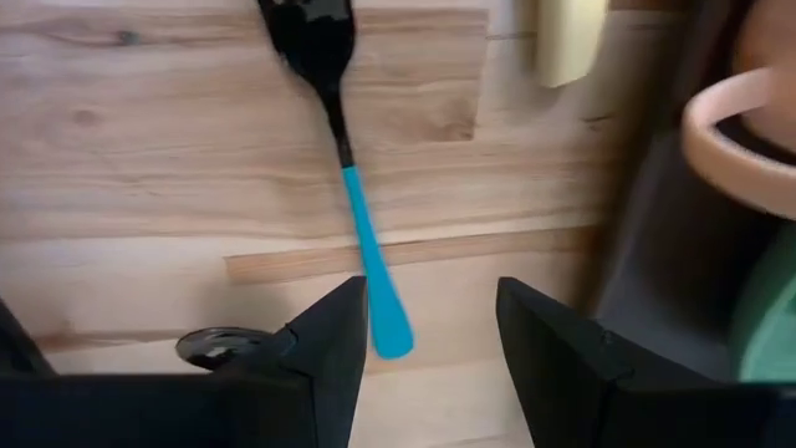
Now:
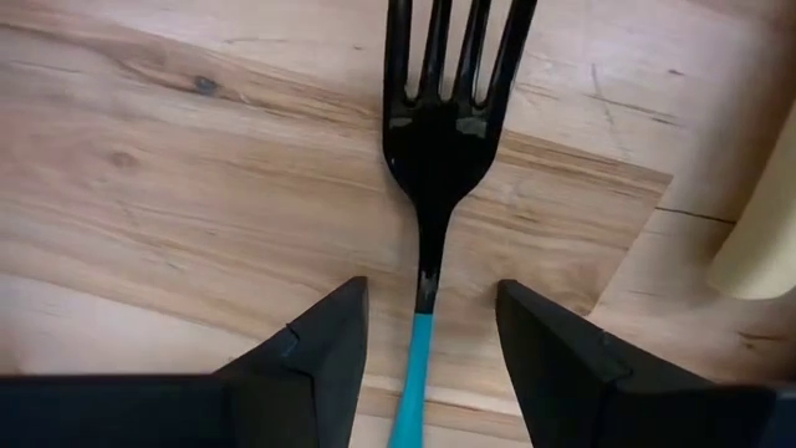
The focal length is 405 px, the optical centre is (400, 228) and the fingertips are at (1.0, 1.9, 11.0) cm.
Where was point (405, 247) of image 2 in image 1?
[317, 123]
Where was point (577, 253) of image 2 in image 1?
[446, 91]
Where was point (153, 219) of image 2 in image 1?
[126, 159]
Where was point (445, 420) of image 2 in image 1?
[401, 257]
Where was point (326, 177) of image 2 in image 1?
[241, 85]
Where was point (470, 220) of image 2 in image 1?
[359, 87]
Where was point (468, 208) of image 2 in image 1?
[353, 78]
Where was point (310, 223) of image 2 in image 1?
[242, 126]
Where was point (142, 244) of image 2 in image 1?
[125, 183]
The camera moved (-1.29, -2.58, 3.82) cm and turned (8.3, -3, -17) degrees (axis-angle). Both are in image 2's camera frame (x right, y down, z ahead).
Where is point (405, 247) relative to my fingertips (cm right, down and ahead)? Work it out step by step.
Match in image 1: (317, 123)
Lens distortion: small
Without the rotation = (317, 123) rotated by (-8.3, 3, 17) degrees = (365, 168)
Disparity in y = 168 - 247 = -79 px
Pixels from centre = 168 - 228 = -60 px
Depth = (focal length * move down - pixels from centre * move ahead) / disparity = (405 * (-2.58) - (-60) * 3.82) / (-79) = (-1044.9 - (-229.2)) / (-79) = -815.7 / (-79) = 10.3 cm
Right of the camera = (x - centre x) * depth / focal length = (405 - 400) * 10.3 / 405 = 0.1 cm
Down from the camera = (y - centre y) * depth / focal length = (247 - 228) * 10.3 / 405 = 0.5 cm
From the fingertips = (right, down, depth) - fingertips = (0.1, 0.5, 10.3) - (1.0, 1.9, 11.0) = (-0.9, -1.4, -0.7) cm
Between the fingers? maybe
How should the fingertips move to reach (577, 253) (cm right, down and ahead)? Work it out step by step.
Match in image 1: (446, 91)
Lens distortion: small
Without the rotation = (446, 91) rotated by (-8.3, 3, 17) degrees = (494, 174)
Disparity in x = 494 - 577 = -83 px
Pixels from centre = 494 - 400 = 94 px
Depth = (focal length * move right - pixels from centre * move ahead) / disparity = (405 * (-1.29) - 94 * 3.82) / (-83) = (-522.45 - 359.08) / (-83) = -881.53 / (-83) = 10.6 cm
Right of the camera = (x - centre x) * depth / focal length = (577 - 400) * 10.6 / 405 = 4.6 cm
Down from the camera = (y - centre y) * depth / focal length = (253 - 228) * 10.6 / 405 = 0.7 cm
From the fingertips = (right, down, depth) - fingertips = (4.6, 0.7, 10.6) - (1.0, 1.9, 11.0) = (3.6, -1.2, -0.4) cm
Between the fingers? maybe
